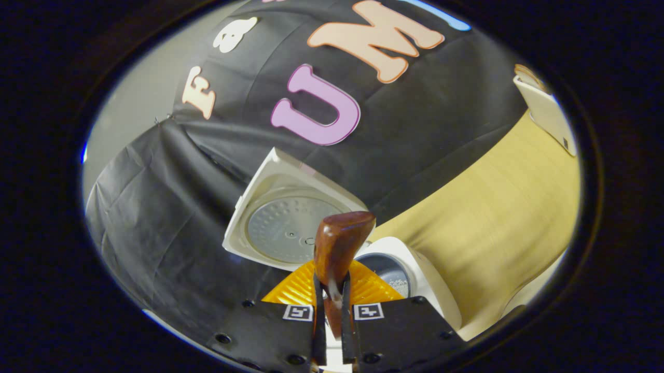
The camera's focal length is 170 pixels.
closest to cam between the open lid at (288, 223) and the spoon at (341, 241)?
spoon
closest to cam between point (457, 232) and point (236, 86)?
point (457, 232)
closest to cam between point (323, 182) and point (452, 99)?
point (323, 182)
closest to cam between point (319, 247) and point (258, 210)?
point (319, 247)
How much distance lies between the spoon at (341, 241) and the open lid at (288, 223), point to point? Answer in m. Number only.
0.176
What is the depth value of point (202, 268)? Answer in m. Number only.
0.481
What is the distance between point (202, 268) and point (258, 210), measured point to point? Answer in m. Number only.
0.633
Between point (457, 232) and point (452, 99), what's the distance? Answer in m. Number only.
0.432
